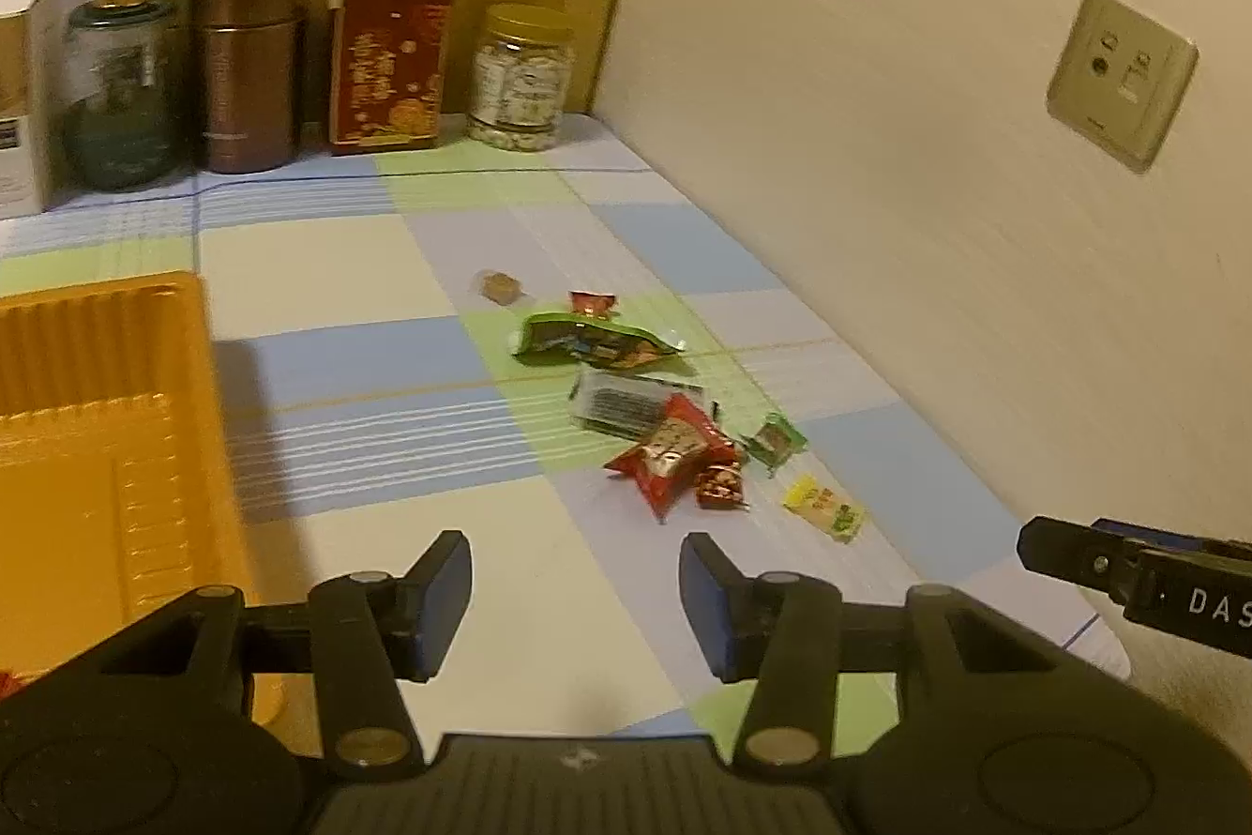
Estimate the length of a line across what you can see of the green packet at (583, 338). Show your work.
Real size ≈ 10.5 cm
Edge pixels: (520, 330), (679, 352)
Size in the image = sqrt((679 - 520)^2 + (352 - 330)^2) = 161 px
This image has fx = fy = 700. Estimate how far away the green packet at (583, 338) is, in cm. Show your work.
Distance from the camera = focal length * real size / size in the image = 700 * 10.5 / 161 = 45.7 cm
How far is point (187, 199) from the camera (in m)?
0.522
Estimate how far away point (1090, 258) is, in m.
0.349
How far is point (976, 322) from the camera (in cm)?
43.6
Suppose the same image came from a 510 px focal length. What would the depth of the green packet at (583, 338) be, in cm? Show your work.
Distance from the camera = focal length * real size / size in the image = 510 * 10.5 / 161 = 33.3 cm
